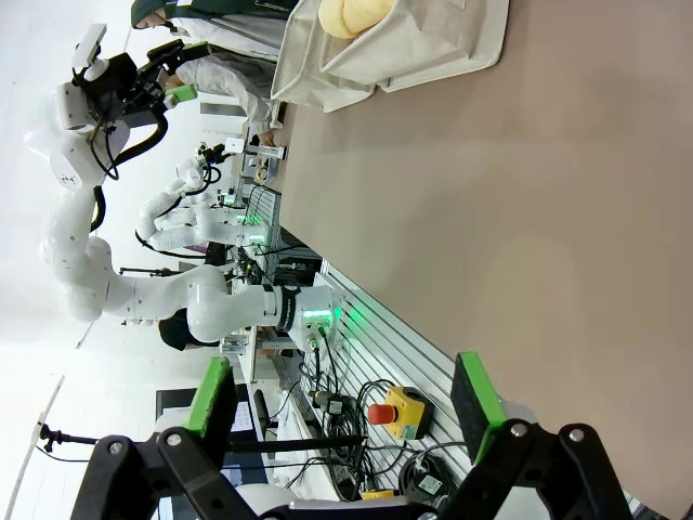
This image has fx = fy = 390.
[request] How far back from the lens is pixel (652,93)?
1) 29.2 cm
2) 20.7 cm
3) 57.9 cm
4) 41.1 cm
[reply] 2)
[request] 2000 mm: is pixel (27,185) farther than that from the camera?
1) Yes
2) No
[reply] 1)
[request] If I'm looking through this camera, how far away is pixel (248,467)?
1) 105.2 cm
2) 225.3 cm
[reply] 1)
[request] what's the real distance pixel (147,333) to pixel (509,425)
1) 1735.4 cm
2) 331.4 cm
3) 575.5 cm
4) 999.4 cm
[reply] 3)
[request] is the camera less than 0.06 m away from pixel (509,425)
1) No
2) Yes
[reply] 1)
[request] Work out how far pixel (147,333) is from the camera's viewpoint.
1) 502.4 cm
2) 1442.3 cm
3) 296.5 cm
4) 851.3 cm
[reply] 1)
